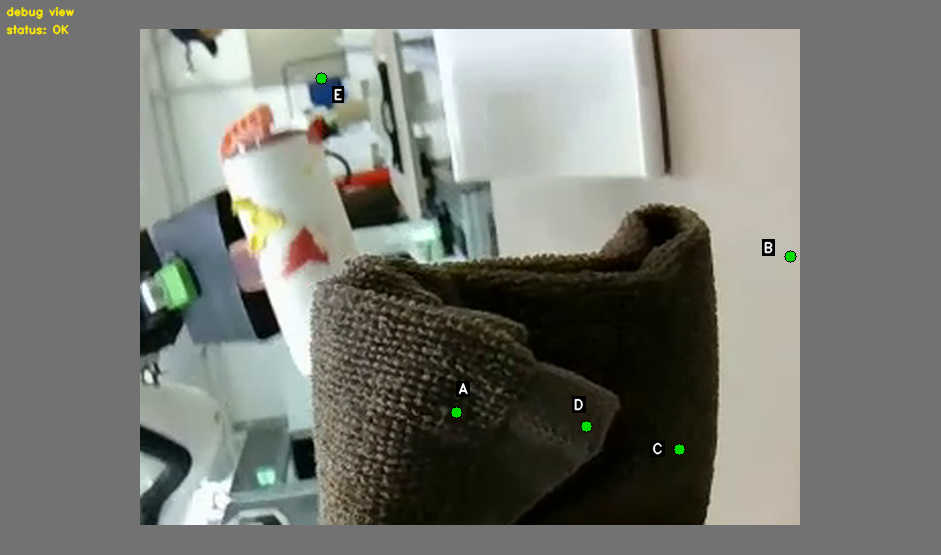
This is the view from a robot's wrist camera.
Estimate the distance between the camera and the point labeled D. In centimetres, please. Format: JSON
{"value_cm": 12.7}

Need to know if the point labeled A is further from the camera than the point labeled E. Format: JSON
{"value": false}

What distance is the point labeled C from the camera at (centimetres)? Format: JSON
{"value_cm": 14.9}

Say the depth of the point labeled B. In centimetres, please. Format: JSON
{"value_cm": 24.1}

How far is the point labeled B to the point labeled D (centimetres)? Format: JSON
{"value_cm": 15.0}

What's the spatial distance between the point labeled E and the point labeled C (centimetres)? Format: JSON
{"value_cm": 509.0}

